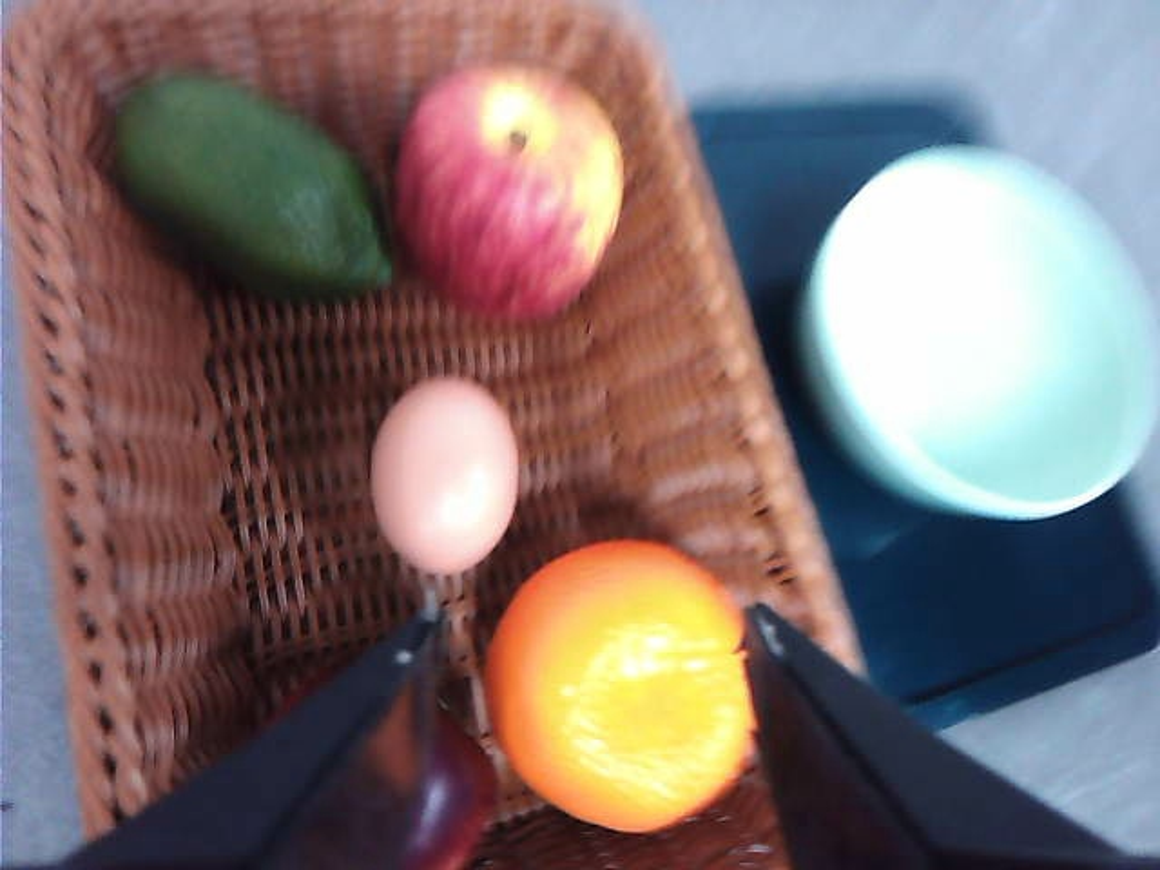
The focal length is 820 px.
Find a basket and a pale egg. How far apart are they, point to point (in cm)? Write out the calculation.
Basket: at (144, 454), depth ≈ 22.3 cm
Pale egg: at (446, 472), depth ≈ 23.8 cm
Offset across the image ≈ 7.8 cm
Depth offset = 23.8 − 22.3 = 1.5 cm
Distance = √(offset across the image² + depth offset²) = √(7.8² + 1.5²) = 7.9 cm
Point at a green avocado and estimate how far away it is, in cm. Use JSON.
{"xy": [254, 182], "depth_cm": 23.1}
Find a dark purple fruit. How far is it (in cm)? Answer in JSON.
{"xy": [454, 798], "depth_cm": 20.4}
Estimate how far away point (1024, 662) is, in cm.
33.0
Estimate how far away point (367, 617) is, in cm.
26.0
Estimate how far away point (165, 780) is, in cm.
19.7
